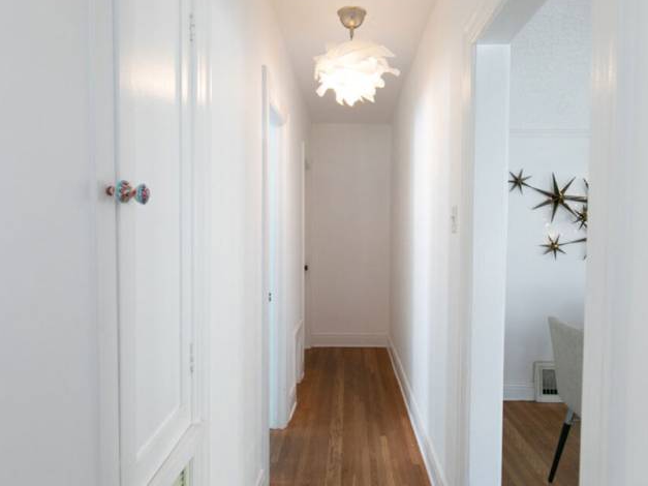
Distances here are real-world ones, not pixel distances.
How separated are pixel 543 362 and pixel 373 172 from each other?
106 inches

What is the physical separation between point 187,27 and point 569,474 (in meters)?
2.89

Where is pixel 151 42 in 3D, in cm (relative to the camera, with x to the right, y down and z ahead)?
(-37, -43, 105)

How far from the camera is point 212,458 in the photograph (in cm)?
153

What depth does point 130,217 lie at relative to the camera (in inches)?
37.0

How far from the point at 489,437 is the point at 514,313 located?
225 centimetres

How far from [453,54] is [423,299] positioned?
149cm

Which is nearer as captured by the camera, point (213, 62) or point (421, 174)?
point (213, 62)

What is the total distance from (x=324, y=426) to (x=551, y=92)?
2.78 metres

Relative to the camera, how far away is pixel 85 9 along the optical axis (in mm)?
781

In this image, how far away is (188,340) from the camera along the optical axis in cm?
131

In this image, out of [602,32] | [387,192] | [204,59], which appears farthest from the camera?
[387,192]

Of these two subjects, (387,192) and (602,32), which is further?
(387,192)

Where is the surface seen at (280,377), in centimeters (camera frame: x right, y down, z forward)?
(-29, 90, 317)

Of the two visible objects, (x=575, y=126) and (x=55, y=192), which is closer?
(x=55, y=192)

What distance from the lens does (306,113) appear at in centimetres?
477

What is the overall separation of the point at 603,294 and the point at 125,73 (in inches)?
37.8

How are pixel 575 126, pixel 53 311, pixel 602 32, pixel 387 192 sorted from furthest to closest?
pixel 387 192 > pixel 575 126 > pixel 602 32 > pixel 53 311

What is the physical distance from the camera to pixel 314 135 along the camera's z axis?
212 inches

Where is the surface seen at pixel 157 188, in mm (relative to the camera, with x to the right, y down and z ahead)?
(-376, -123, 1100)

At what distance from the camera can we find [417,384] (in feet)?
10.6

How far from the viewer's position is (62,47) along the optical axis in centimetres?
72

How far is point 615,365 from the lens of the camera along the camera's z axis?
0.81 m
